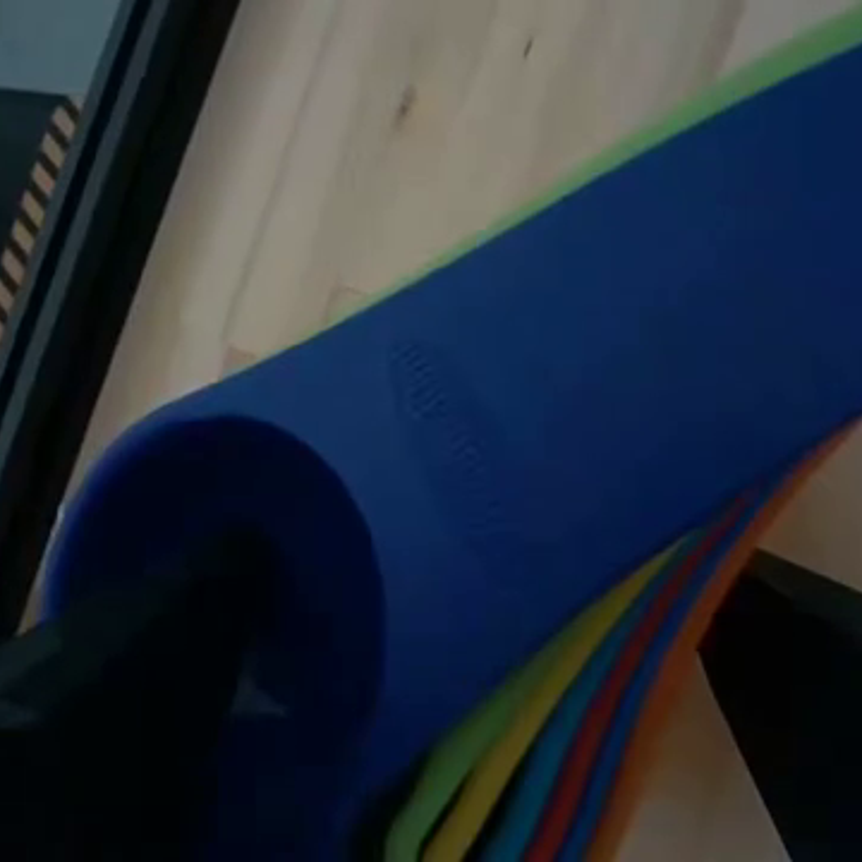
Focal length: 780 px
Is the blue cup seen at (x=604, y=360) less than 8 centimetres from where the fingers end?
yes
